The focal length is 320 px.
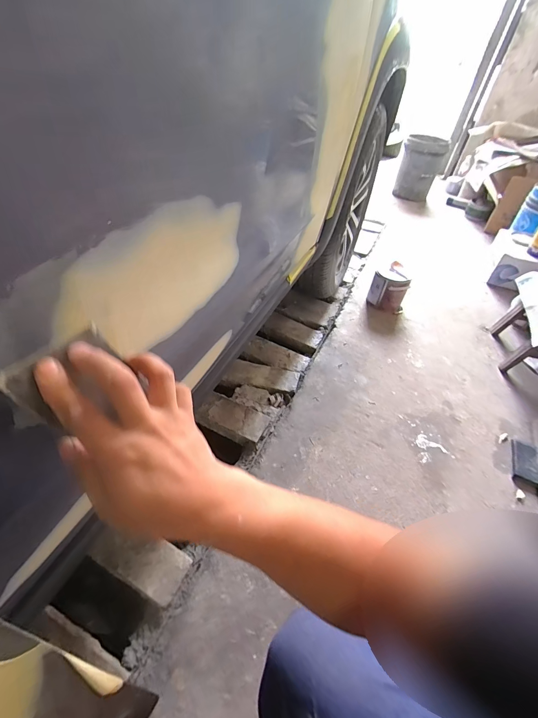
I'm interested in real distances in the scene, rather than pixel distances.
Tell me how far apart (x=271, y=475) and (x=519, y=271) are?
1521mm

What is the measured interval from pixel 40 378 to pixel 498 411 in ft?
4.16

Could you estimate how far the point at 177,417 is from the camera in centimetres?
24.8

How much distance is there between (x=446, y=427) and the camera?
39.52 inches

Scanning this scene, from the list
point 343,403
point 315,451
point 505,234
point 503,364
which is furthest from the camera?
point 505,234

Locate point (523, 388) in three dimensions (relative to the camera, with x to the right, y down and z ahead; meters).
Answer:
(0.913, 0.108, 1.136)

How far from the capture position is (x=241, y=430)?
960mm

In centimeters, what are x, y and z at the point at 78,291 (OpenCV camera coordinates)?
(-13.6, -4.8, 22.6)

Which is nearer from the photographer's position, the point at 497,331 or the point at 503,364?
the point at 503,364

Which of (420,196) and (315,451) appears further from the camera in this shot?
(420,196)

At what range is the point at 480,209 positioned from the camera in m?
2.19

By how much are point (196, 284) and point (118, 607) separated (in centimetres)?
92.0

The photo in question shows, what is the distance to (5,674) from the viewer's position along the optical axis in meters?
0.17

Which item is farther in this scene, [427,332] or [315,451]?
[427,332]

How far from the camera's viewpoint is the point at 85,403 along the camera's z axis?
0.21 metres

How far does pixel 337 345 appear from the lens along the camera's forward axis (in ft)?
4.01

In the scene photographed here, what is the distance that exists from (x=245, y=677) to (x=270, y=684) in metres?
0.23

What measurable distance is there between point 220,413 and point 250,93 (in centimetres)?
76.7

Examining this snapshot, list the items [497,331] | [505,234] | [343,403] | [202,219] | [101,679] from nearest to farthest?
1. [101,679]
2. [202,219]
3. [343,403]
4. [497,331]
5. [505,234]

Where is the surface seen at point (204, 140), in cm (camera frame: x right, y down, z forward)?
(-11.0, -37.2, 54.0)

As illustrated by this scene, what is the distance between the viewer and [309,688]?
0.40 meters

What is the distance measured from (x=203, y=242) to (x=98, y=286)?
146 mm

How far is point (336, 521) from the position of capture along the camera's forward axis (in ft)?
0.90
